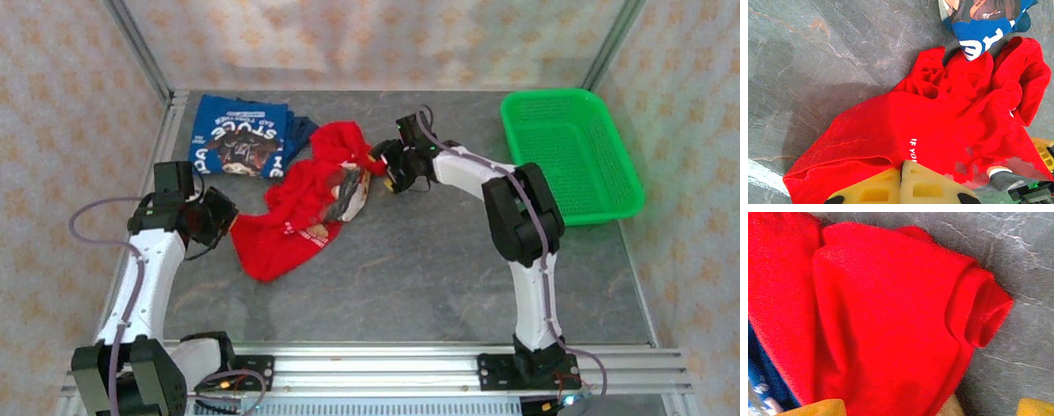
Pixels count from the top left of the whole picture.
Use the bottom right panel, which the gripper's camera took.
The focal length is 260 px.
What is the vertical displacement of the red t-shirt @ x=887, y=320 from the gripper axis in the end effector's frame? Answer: Up by 1.7 cm.
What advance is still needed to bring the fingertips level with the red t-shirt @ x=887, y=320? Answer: 3.6 cm.
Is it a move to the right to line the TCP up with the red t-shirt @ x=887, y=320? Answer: No.
